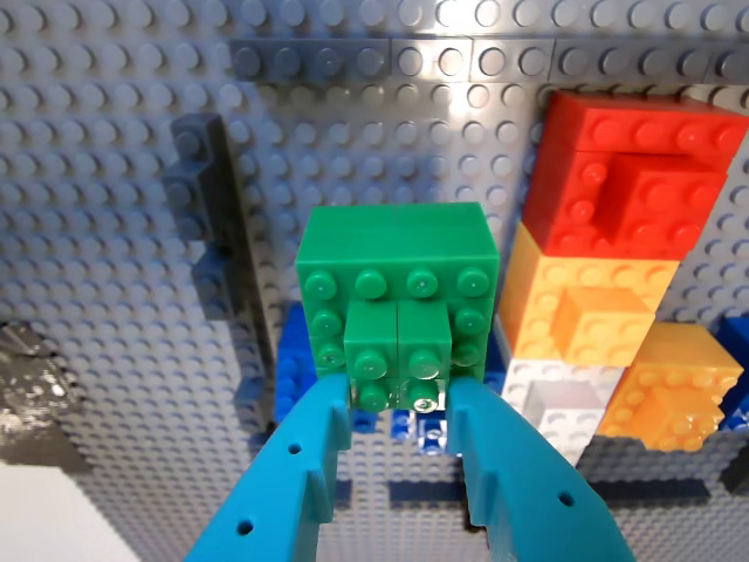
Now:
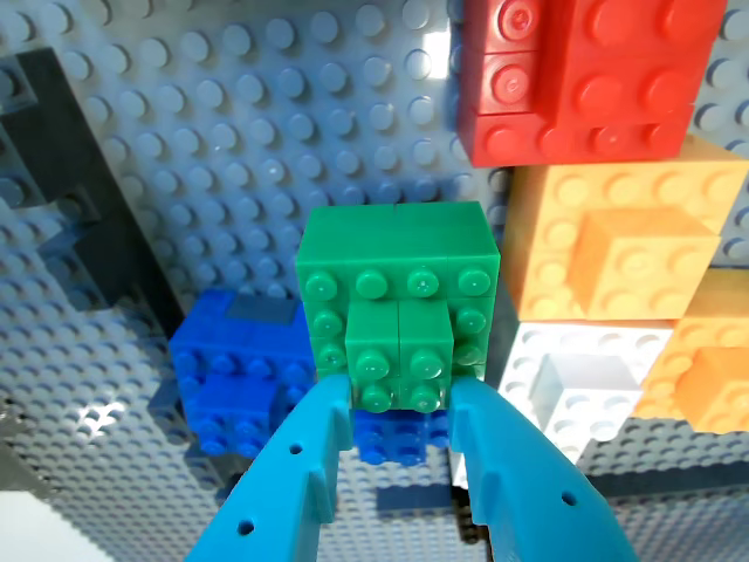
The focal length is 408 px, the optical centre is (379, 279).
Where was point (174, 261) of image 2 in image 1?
[273, 282]
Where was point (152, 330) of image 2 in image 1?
[248, 336]
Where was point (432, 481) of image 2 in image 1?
[439, 479]
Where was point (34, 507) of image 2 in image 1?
[60, 484]
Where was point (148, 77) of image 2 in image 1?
[294, 147]
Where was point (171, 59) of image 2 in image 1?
[317, 137]
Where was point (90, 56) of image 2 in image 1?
[253, 126]
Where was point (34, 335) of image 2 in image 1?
[125, 329]
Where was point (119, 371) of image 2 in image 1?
[194, 366]
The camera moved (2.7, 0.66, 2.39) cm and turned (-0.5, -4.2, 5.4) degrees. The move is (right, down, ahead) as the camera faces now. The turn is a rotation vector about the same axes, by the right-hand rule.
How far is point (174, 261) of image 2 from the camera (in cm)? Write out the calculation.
Same point in image 1: (273, 282)
Lens distortion: small
Without the rotation = (273, 282) rotated by (0.5, 4.2, -5.4) degrees = (305, 287)
Disparity in x = 305 - 174 = 131 px
Pixels from centre = 305 - 379 = -74 px
Depth = (focal length * move right - pixels from centre * move ahead) / disparity = (408 * 2.7 - (-74) * 2.39) / 131 = (1101.6 - (-176.86)) / 131 = 1278.46 / 131 = 9.8 cm
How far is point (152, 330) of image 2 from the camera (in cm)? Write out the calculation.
Same point in image 1: (248, 336)
Lens distortion: small
Without the rotation = (248, 336) rotated by (0.5, 4.2, -5.4) degrees = (286, 342)
Disparity in x = 286 - 152 = 134 px
Pixels from centre = 286 - 379 = -93 px
Depth = (focal length * move right - pixels from centre * move ahead) / disparity = (408 * 2.7 - (-93) * 2.39) / 134 = (1101.6 - (-222.27)) / 134 = 1323.87 / 134 = 9.9 cm
